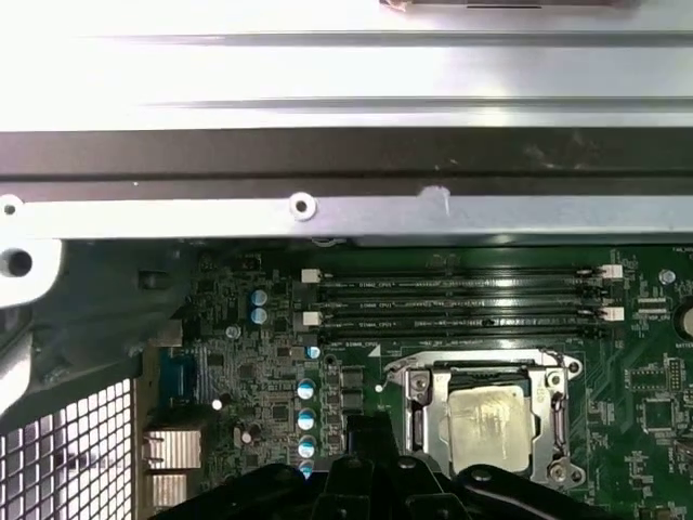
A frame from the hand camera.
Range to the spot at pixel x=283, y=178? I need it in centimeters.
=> 7.3 cm
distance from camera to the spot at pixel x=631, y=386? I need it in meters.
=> 0.222 m
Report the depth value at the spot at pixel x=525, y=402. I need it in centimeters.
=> 21.4 cm
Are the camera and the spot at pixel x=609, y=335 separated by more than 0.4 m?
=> No
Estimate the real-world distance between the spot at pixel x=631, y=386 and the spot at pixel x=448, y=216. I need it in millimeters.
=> 212 mm
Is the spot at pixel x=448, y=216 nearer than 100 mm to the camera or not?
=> Yes
